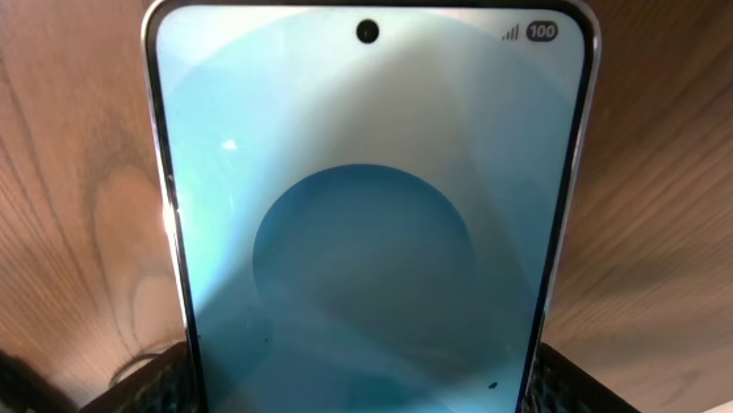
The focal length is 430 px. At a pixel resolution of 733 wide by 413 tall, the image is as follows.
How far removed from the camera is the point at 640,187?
21.8 centimetres

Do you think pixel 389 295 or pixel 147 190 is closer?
pixel 389 295

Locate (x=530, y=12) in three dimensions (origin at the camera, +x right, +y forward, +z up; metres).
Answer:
(0.025, 0.067, 0.030)

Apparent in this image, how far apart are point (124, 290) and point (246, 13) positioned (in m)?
0.275

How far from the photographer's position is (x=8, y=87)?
0.553ft

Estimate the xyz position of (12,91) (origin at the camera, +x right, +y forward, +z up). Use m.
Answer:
(-0.145, 0.170, 0.047)

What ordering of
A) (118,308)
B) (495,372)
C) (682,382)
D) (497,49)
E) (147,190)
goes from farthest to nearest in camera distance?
(682,382), (118,308), (147,190), (495,372), (497,49)

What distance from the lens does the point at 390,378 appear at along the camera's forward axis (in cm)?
9.0

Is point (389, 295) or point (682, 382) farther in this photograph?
point (682, 382)

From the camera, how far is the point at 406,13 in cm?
6.7

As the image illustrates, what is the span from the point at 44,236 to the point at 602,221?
31.7 centimetres

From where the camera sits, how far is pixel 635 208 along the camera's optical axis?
230 millimetres

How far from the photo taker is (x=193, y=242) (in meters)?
0.079

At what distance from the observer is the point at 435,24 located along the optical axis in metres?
0.068

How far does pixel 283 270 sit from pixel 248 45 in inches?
1.58

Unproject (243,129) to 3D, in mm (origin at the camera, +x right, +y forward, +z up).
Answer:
(-21, 73, 13)

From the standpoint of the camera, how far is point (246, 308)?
8.4cm

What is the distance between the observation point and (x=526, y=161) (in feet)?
0.245

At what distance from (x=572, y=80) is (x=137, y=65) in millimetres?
157

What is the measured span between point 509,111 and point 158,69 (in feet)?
0.192

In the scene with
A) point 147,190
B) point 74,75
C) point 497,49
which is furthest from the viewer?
point 147,190

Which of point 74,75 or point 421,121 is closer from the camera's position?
point 421,121
